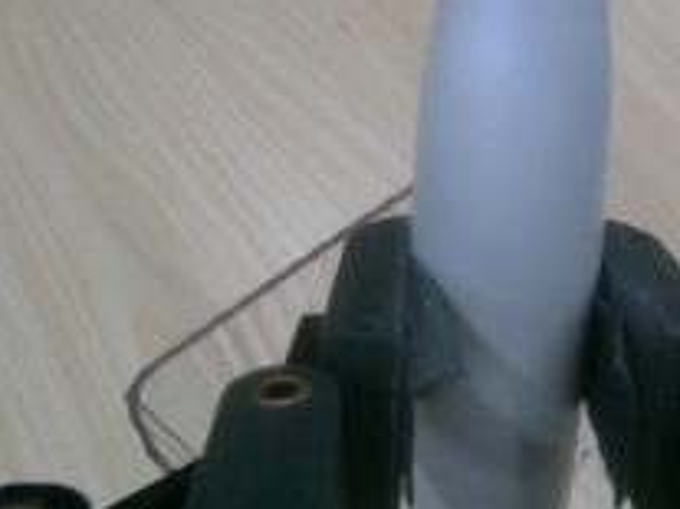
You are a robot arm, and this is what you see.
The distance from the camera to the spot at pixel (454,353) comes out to 0.088 m.
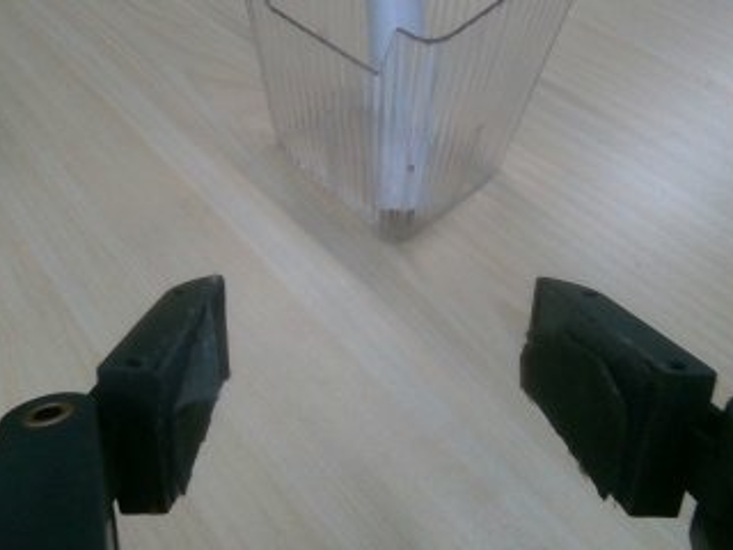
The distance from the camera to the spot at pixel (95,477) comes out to 0.052 m.
